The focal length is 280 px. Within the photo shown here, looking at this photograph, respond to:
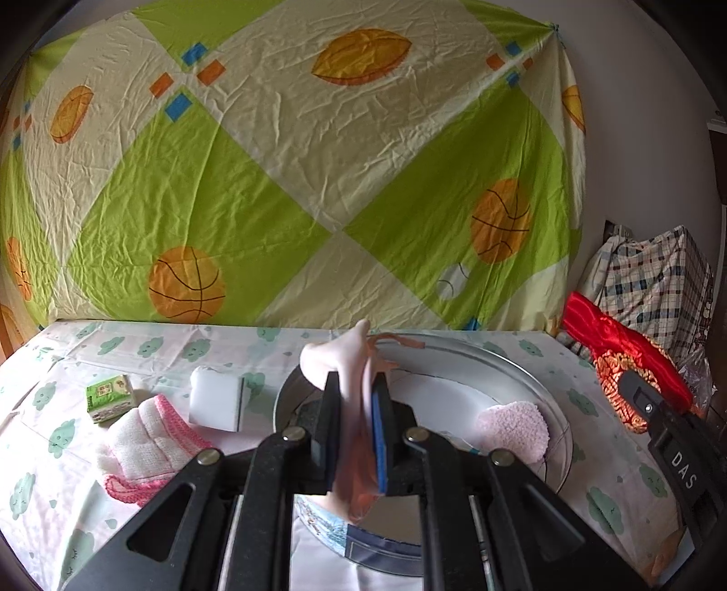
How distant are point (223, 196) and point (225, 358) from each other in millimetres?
237

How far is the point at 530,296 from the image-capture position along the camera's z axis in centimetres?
49.8

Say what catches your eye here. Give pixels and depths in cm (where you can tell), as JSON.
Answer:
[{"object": "cloud-print sheet", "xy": [150, 349], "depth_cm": 36.2}, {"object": "pouch", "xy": [608, 336]}, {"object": "white sponge block", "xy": [215, 399], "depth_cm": 24.0}, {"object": "pink-edged white cloth", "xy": [145, 441], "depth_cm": 17.6}, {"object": "small green packet", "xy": [111, 397]}, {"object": "round metal tin", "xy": [496, 377], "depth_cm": 30.9}]

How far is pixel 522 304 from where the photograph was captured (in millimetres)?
510

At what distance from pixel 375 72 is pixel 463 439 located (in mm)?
500

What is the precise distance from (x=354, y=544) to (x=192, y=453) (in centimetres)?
16.6

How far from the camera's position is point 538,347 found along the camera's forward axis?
1.530 feet

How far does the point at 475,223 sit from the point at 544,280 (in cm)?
19.7

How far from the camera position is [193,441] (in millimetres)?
218

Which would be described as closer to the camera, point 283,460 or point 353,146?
point 283,460

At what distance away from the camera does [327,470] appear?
0.070 meters

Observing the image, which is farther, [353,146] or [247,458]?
[353,146]

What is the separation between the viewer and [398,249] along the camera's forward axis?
1.471 ft

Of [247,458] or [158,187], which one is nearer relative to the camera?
[247,458]

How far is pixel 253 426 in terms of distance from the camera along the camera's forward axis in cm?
26.4

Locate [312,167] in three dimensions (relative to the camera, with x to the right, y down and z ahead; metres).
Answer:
(-0.060, -0.203, 0.353)

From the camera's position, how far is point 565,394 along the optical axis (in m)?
0.323

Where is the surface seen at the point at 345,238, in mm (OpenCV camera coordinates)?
(-15, -110, 417)
